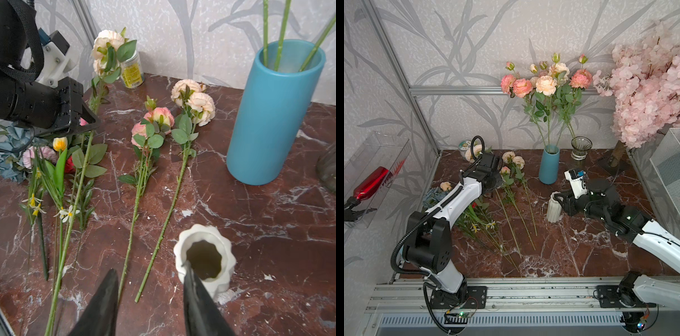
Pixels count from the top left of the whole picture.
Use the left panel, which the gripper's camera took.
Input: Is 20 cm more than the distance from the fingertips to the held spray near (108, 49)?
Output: Nope
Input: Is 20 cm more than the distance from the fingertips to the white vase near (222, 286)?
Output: Yep
